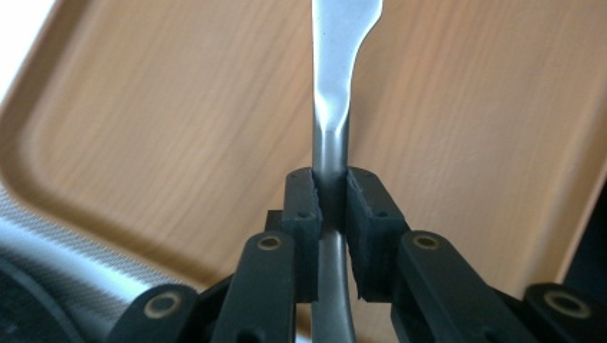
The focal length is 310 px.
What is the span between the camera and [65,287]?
14.9cm

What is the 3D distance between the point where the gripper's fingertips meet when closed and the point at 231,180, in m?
0.060

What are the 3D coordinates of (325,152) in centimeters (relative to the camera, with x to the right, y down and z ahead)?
(0.6, -0.6, 9.1)

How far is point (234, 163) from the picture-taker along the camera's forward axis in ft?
0.504

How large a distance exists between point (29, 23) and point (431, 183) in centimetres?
21.9

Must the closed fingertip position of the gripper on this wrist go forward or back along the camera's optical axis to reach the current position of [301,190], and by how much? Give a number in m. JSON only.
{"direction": "back", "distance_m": 0.028}

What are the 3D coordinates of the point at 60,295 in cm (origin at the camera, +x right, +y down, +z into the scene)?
(-11.8, 6.0, 14.9)

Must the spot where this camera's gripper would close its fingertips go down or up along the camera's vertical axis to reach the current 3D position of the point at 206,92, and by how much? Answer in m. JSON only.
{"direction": "up", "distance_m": 0.047}

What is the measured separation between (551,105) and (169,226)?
0.675 ft

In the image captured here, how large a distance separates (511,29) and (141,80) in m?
0.193

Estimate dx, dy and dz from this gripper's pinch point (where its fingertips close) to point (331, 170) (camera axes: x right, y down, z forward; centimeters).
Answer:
(-0.1, -0.8, -2.2)

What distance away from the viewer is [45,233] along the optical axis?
149mm

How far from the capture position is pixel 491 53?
0.162 m

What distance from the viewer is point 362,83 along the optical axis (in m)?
0.158

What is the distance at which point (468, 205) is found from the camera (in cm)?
15.9

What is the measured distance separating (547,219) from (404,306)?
139 mm

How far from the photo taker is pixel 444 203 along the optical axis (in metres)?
0.158

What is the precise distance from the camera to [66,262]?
149 millimetres

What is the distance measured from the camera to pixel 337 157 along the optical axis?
0.091 m

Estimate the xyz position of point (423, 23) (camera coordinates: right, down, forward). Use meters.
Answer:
(0.062, -0.077, 0.161)

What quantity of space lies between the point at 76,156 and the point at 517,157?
0.222 m

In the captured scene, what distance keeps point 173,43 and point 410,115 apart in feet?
0.409
